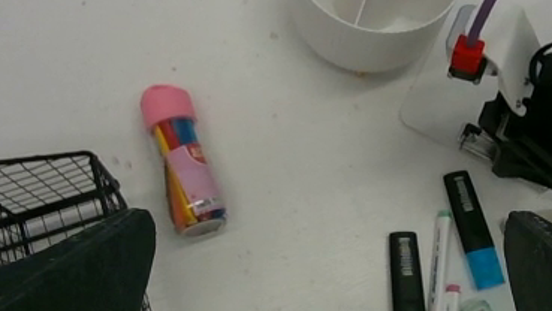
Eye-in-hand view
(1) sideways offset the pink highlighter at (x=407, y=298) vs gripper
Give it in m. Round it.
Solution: Right 0.05 meters
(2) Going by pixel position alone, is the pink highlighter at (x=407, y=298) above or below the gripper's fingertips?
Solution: Below
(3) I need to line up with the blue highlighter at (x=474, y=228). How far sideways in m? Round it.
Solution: Right 0.11 meters
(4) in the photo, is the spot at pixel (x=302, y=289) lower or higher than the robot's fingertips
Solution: Lower
